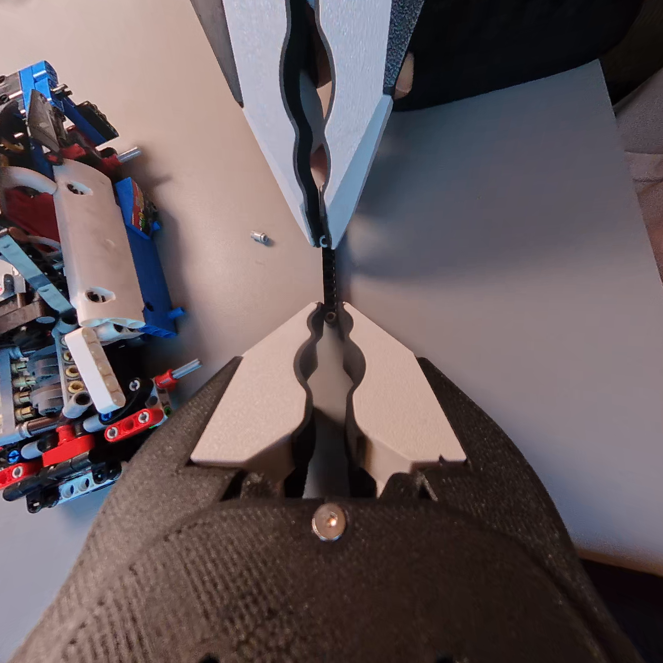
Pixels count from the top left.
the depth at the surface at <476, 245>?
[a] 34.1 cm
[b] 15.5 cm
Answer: b
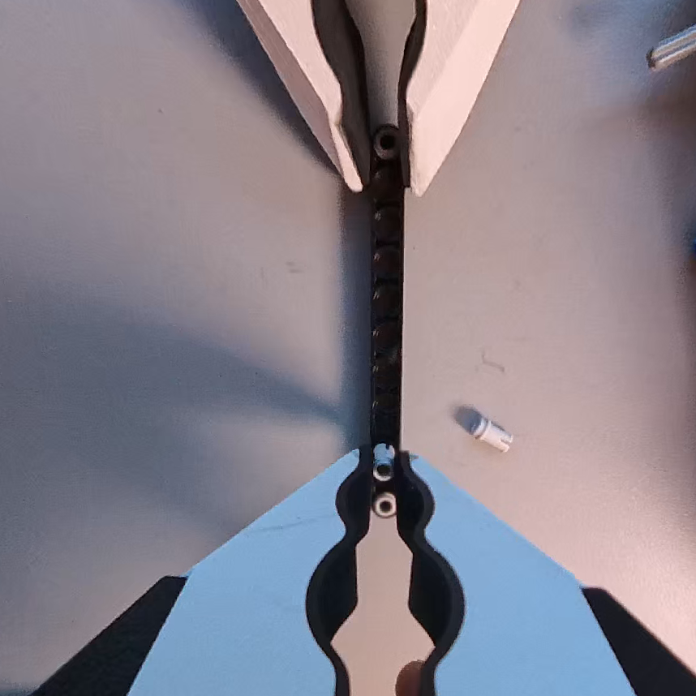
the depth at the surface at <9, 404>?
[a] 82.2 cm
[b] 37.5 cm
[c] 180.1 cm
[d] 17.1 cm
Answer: d
